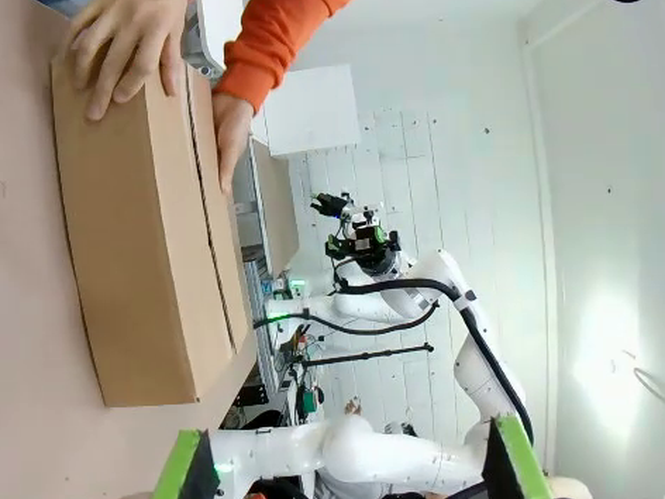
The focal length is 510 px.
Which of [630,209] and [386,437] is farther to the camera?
[630,209]

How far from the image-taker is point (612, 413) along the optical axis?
99.35 inches

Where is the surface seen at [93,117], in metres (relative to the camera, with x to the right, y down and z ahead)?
(-0.208, -0.118, 0.407)

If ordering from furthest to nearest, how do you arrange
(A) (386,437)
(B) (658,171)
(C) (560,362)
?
(C) (560,362) → (B) (658,171) → (A) (386,437)

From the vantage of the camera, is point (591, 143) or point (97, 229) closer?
point (97, 229)

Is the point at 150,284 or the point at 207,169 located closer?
the point at 150,284

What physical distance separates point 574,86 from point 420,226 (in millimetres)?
1322

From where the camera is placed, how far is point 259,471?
101.0cm

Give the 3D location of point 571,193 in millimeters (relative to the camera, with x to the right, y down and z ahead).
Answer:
(1417, -342, 2809)

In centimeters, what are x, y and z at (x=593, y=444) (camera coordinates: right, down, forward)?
(165.3, 119.6, 275.9)

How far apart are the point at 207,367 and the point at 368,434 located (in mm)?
600

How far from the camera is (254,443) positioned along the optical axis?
1015 mm

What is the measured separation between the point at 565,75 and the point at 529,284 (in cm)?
140.4

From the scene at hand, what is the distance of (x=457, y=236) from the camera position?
328.7 cm

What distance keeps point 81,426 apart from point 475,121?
10.296 feet

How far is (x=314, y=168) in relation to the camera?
10.715 ft

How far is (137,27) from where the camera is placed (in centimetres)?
39.1

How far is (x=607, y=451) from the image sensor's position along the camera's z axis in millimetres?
2574

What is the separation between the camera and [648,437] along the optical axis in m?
2.120

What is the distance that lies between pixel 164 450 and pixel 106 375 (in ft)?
0.574

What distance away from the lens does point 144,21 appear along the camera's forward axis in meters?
0.392

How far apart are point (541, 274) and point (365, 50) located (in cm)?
187.3

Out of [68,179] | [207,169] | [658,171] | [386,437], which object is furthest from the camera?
[658,171]
